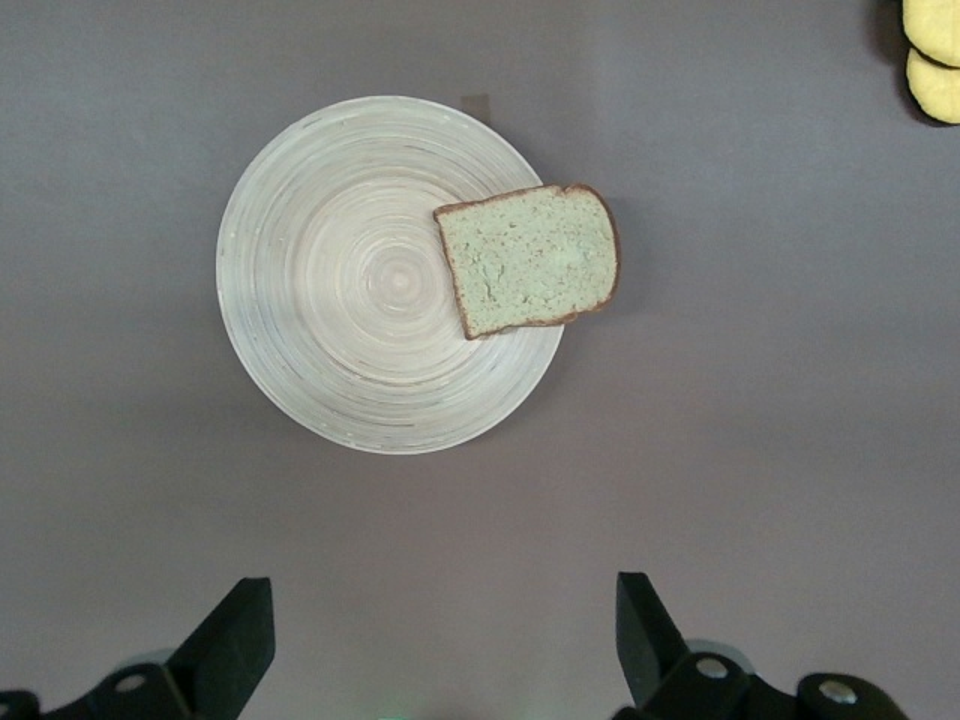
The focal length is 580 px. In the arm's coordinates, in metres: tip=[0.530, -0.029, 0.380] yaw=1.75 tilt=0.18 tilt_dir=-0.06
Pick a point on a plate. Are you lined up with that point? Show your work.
Plate: at (359, 284)
Where the gripper would land: (489, 333)
Offset right in the picture ≈ -0.118 m
Offset up in the picture ≈ 0.041 m
Picture right, in the arm's axes = (cos(yaw), sin(yaw)) = (cos(1.75), sin(1.75)) = (-0.178, 0.984)
Picture up, in the arm's axes = (-sin(yaw), cos(yaw)) = (-0.984, -0.178)
Move = offset right * picture right + offset up * picture up = -0.118 * (-0.178, 0.984) + 0.041 * (-0.984, -0.178) = (-0.019, -0.123) m
Goal = tip + move = (0.530, -0.029) + (-0.019, -0.123) = (0.511, -0.152) m
Length of the move = sqrt((-0.019)^2 + (-0.123)^2) = 0.124 m
Lined up (within 0.02 m)? 0.124 >= 0.02, so no
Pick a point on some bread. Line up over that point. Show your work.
Bread: at (534, 260)
Where the gripper would land: (489, 333)
Offset right in the picture ≈ 0.039 m
Offset up in the picture ≈ 0.063 m
Picture right, in the arm's axes = (cos(yaw), sin(yaw)) = (cos(1.75), sin(1.75)) = (-0.178, 0.984)
Picture up, in the arm's axes = (-sin(yaw), cos(yaw)) = (-0.984, -0.178)
Move = offset right * picture right + offset up * picture up = 0.039 * (-0.178, 0.984) + 0.063 * (-0.984, -0.178) = (-0.069, 0.027) m
Goal = tip + move = (0.530, -0.029) + (-0.069, 0.027) = (0.461, -0.002) m
Length of the move = sqrt((-0.069)^2 + 0.027^2) = 0.074 m
Lined up before the move (within 0.02 m)? 0.074 >= 0.02, so no
